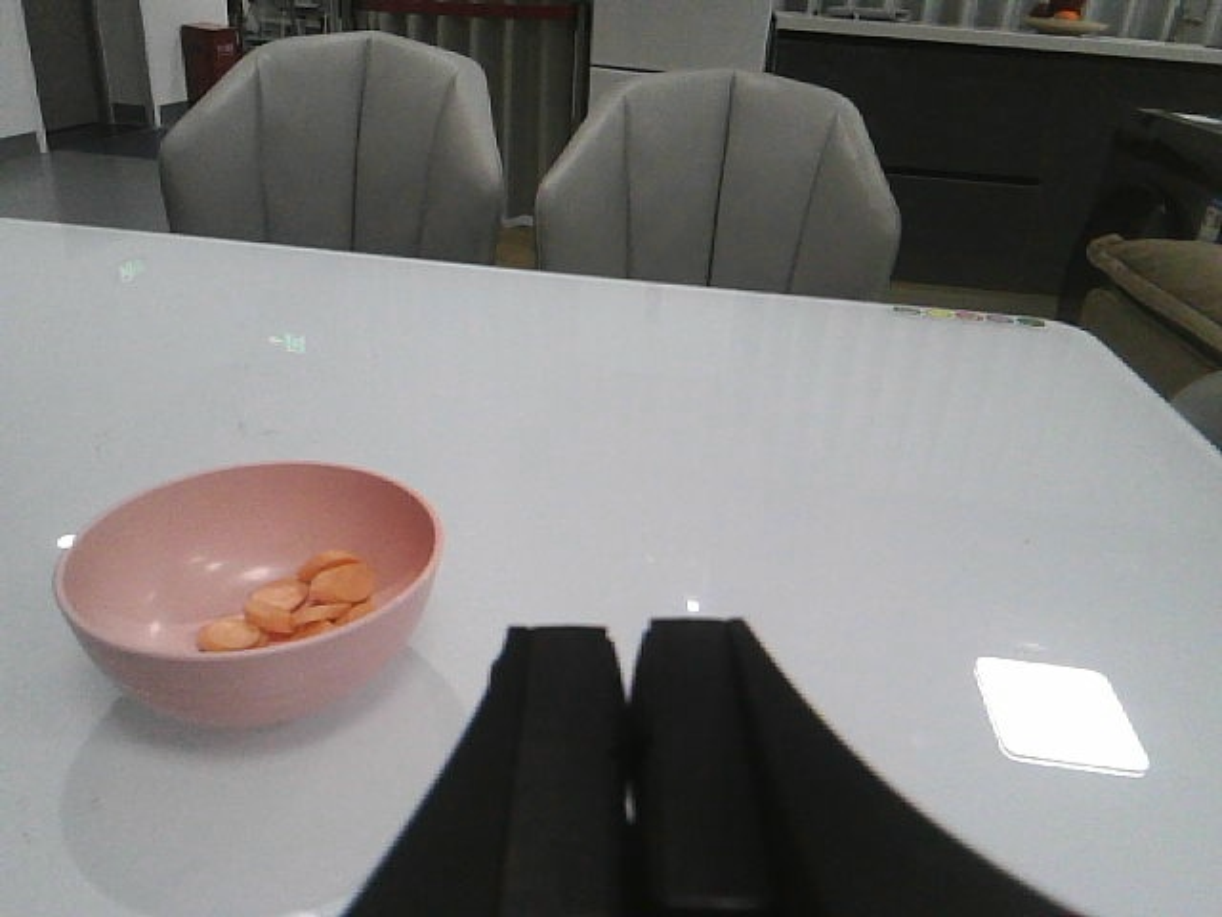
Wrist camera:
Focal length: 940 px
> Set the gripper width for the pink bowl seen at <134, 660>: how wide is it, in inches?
~4.8 in
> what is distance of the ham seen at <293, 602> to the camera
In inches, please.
~15.2 in
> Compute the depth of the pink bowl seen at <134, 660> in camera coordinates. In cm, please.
~29.9 cm
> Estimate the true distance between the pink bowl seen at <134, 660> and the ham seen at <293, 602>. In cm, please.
~9.0 cm
